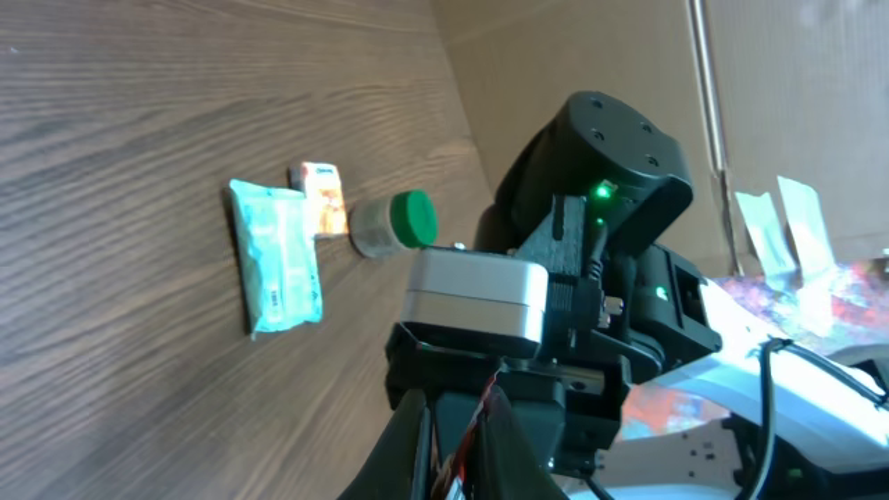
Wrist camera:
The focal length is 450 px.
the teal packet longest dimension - 5in
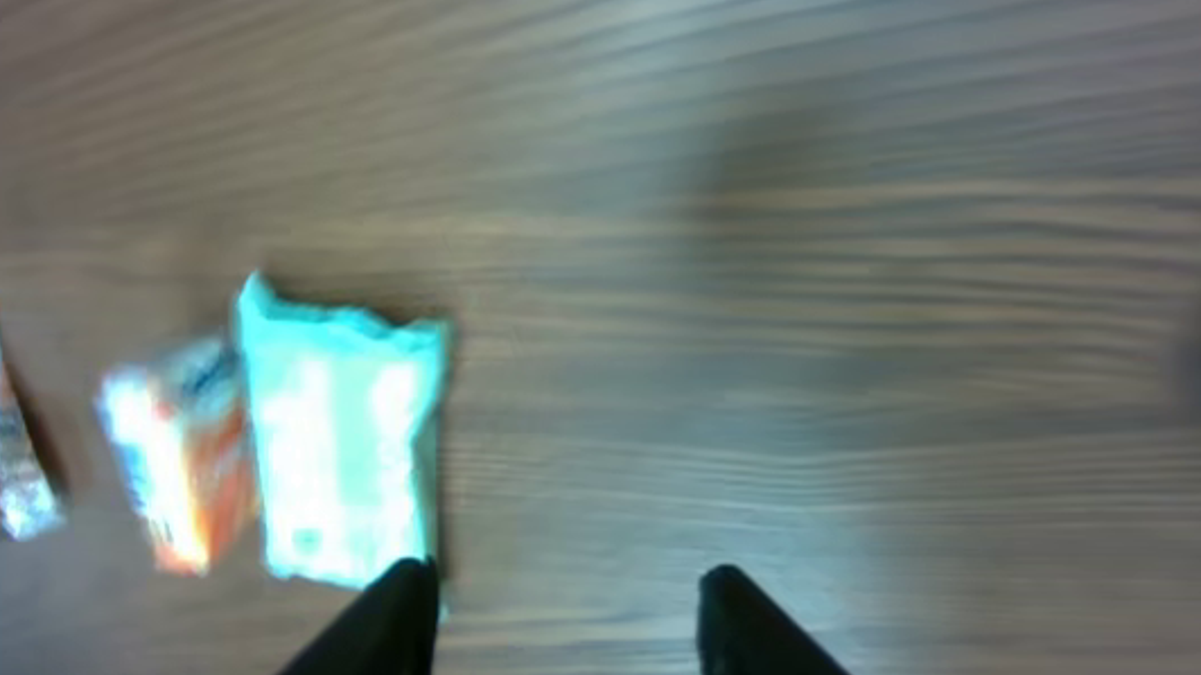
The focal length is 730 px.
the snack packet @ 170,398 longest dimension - 3in
